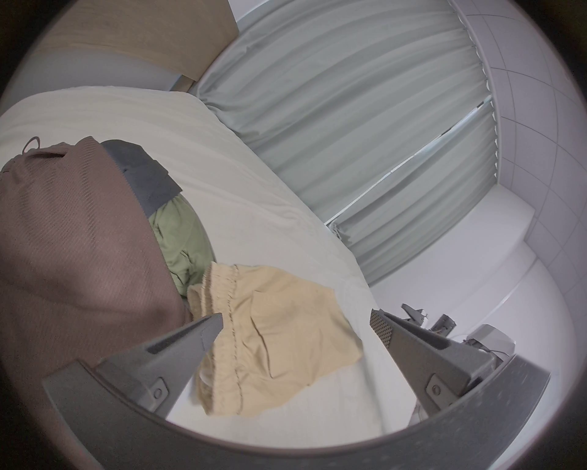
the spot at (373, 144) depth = 99.1 centimetres.
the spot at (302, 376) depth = 18.8 centimetres.
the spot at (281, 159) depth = 103.4 centimetres.
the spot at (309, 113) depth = 86.4 centimetres.
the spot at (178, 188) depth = 21.8 centimetres.
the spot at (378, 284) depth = 201.8 centimetres.
